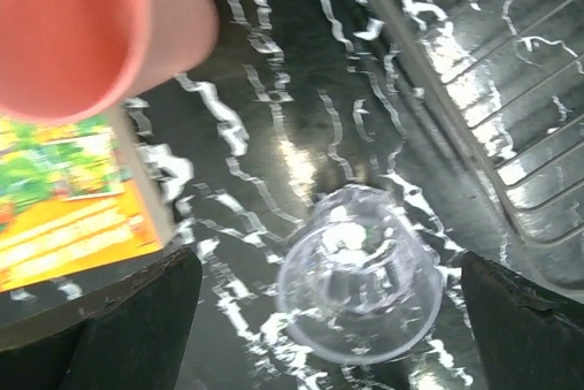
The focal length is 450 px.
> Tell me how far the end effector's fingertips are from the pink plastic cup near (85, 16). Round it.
Around 20 centimeters.
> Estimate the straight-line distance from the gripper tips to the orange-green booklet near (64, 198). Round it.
Around 23 centimeters.
